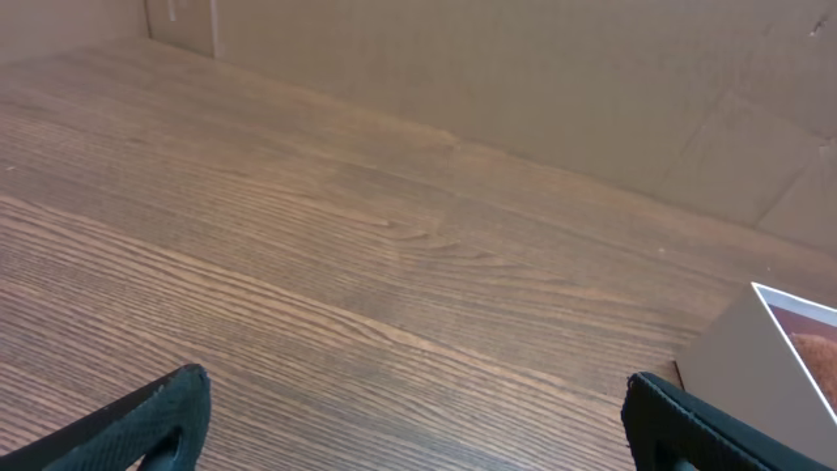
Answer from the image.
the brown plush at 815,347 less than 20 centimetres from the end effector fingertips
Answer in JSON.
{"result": false}
